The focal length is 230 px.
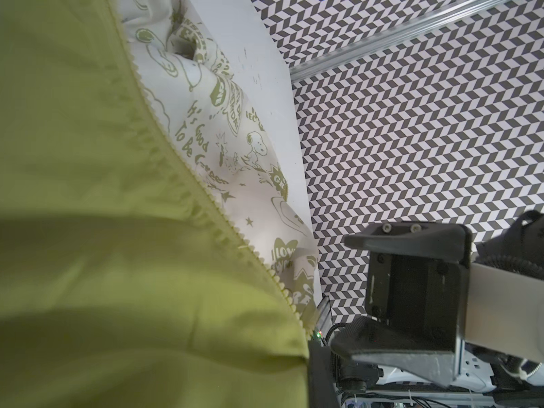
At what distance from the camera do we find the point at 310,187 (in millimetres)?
780

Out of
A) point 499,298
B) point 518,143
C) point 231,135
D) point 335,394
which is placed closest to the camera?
point 335,394

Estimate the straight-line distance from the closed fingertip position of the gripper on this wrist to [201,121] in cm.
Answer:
18.8

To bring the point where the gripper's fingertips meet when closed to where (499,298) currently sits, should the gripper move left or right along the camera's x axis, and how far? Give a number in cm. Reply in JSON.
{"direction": "right", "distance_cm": 12.7}

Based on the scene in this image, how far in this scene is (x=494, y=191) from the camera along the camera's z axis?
0.56 metres

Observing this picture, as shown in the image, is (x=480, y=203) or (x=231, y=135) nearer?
(x=231, y=135)

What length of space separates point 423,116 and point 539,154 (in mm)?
298

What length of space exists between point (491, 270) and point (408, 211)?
1.940ft

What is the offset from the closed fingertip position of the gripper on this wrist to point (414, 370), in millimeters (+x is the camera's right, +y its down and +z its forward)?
(77, 37, 35)

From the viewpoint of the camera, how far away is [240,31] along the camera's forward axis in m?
0.47

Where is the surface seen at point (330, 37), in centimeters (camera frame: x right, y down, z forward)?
(17.5, -44.5, 67.8)

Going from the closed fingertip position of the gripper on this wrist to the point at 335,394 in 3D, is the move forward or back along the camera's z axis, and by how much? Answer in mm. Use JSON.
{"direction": "back", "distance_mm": 31}

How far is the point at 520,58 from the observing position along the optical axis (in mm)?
556

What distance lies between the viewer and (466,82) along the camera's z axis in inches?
23.80

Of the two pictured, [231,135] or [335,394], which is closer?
[335,394]

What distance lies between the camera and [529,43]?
1.806 ft

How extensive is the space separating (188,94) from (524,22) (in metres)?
0.89

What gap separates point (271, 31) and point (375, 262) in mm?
663

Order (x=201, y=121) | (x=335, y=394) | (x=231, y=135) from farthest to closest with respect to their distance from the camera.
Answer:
(x=231, y=135), (x=201, y=121), (x=335, y=394)

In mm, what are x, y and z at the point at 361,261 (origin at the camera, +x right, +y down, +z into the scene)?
(292, 176, 701)

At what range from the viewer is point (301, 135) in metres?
0.80

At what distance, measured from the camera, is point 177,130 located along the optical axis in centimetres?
18.9

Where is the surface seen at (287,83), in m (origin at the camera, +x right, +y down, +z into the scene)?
(0.056, -0.340, 0.723)

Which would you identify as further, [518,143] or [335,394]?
[518,143]

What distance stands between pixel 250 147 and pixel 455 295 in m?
0.26

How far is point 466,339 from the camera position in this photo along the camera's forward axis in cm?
13.4

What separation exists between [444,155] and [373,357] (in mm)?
697
